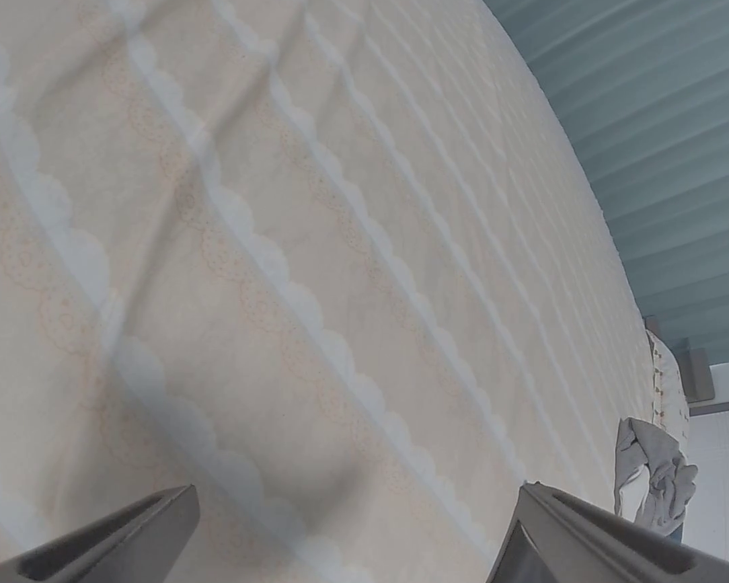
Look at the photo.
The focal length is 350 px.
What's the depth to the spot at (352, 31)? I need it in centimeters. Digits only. 27.7
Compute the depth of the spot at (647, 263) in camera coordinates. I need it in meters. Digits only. 1.307
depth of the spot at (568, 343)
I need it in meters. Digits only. 0.419
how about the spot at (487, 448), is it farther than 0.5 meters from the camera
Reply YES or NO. NO
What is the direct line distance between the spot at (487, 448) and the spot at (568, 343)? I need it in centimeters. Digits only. 25.9
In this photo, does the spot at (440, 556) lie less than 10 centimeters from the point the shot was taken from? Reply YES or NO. NO
